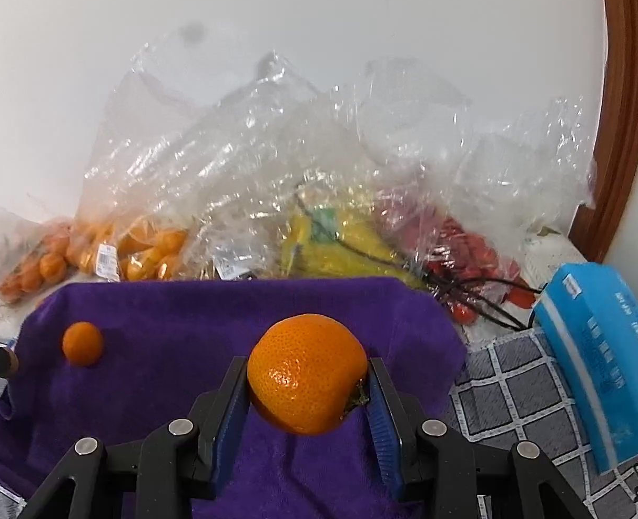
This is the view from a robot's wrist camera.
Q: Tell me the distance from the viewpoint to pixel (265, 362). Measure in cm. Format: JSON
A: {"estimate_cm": 9.9}
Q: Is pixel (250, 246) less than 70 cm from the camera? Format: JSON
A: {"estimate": true}
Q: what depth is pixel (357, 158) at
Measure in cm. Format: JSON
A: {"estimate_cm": 21.7}
